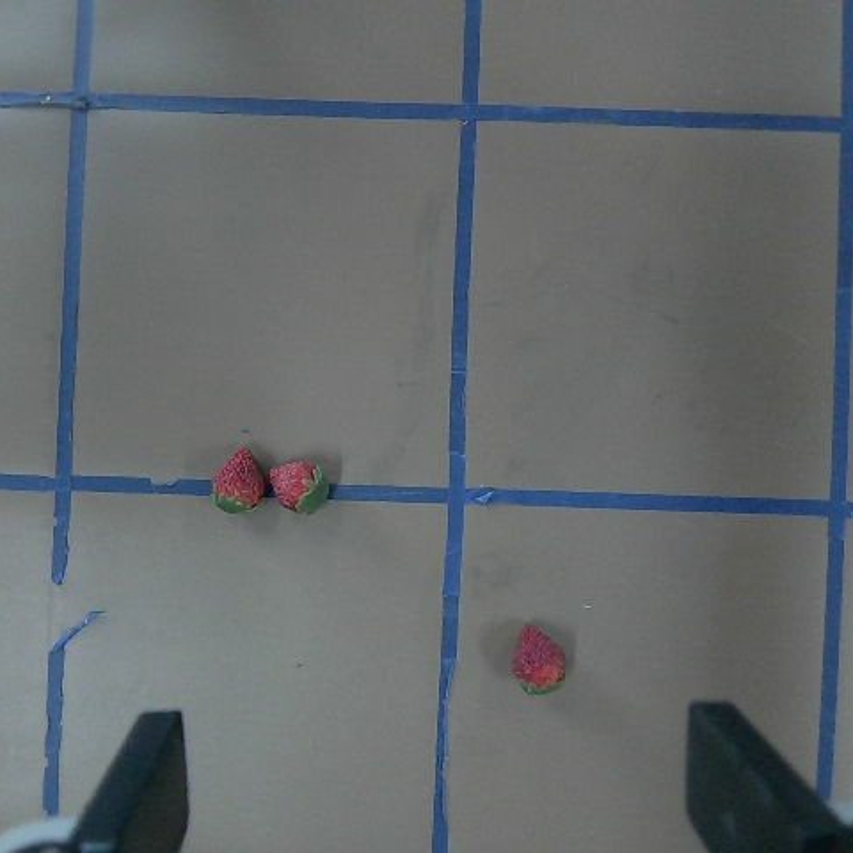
[request] will need to grip the strawberry seen at (537, 661), how wide is it
Use centimetres. Roughly is fine.
[reply] 3 cm
[request] What's the camera's distance to the strawberry seen at (537, 661) (centimetres)? Roughly is fine.
[reply] 48 cm
